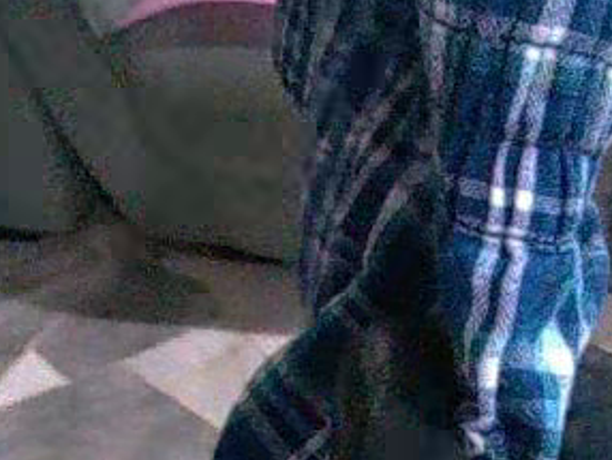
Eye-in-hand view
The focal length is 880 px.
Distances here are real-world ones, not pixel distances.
Prompt: The point at (503, 112) from the point at (366, 251), distance? Roughly is fine.
Response: roughly 0.05 m

Prompt: From where the camera is, is the point at (495, 7) the more distant one compared to the point at (86, 399)? Write 1 for yes and 0 for no.
Response: 0

Prompt: What's the distance from my viewpoint to the point at (366, 251)? Roughly is fine.
Response: roughly 0.12 m

Prompt: Please tell me the depth of the point at (28, 381) as seen from the camera. Roughly is fine.
Response: roughly 1.14 m

Prompt: Is it the point at (43, 384) or the point at (503, 112) that's closer to the camera?
Response: the point at (503, 112)

Prompt: How far back from the lens is the point at (153, 371)? Roughly is fine.
Response: roughly 1.11 m

Prompt: Measure the straight-line distance from the point at (43, 384) to the point at (86, 399). Roughly is fine.
Response: roughly 0.07 m

